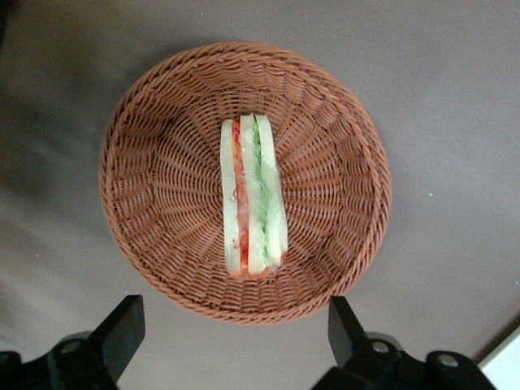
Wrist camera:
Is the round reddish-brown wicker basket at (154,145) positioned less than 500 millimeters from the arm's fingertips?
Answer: Yep.
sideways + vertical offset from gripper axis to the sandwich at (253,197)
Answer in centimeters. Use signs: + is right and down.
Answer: 0.5, -3.6
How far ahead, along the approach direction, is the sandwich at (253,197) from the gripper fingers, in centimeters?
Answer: 11.0
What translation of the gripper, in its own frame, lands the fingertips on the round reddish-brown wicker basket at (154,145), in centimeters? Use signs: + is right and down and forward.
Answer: -10.5, -7.9, 20.0
